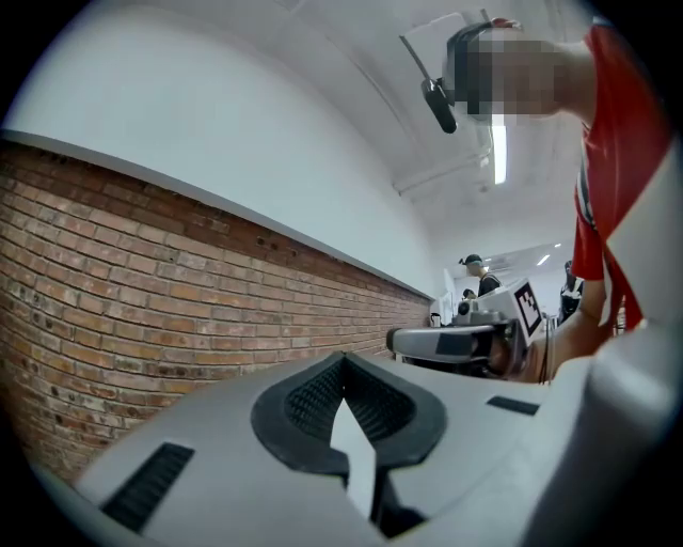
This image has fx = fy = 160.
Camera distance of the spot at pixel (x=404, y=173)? The camera is 7.4 feet from the spot at pixel (x=404, y=173).
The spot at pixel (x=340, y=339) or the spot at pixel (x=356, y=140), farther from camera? My answer is the spot at pixel (x=356, y=140).
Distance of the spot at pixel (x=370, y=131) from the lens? 5.3 feet or so.
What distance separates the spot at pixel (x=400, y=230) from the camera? That's 6.3 feet.
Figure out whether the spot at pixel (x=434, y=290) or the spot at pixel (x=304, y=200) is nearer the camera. The spot at pixel (x=304, y=200) is closest.
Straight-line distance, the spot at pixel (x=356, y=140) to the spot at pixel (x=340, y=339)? The distance is about 6.6 feet.
